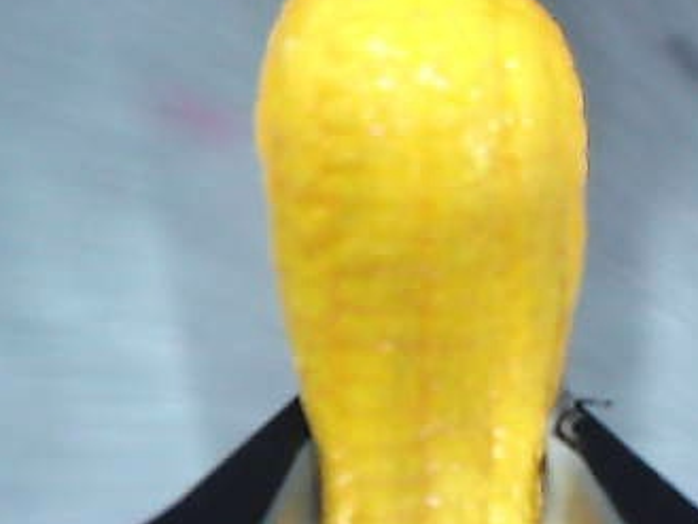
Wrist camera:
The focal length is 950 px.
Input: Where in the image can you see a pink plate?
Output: not in view
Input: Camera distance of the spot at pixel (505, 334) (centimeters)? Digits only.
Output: 11.7
